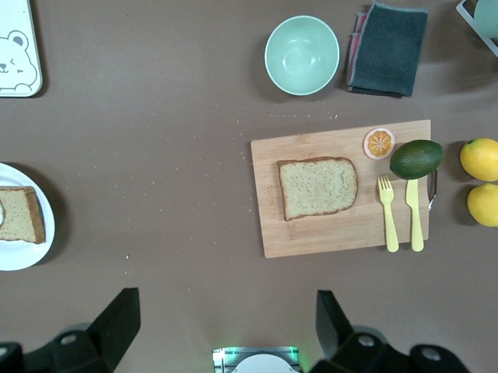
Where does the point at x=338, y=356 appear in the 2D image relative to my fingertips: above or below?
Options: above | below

below

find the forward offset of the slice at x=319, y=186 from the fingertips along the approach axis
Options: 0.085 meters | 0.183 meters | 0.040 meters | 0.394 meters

0.394 meters

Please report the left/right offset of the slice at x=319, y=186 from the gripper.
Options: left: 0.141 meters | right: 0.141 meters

right: 0.141 meters

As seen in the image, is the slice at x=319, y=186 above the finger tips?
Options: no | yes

yes

